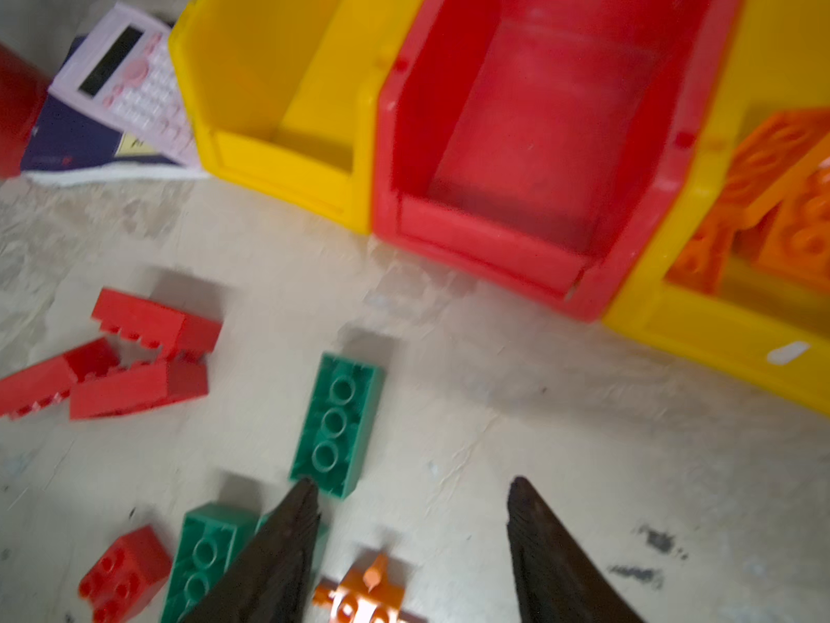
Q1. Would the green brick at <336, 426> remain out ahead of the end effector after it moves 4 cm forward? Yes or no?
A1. Yes.

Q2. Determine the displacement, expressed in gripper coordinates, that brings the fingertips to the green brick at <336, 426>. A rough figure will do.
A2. 4 cm left, then 5 cm down, then 8 cm forward.

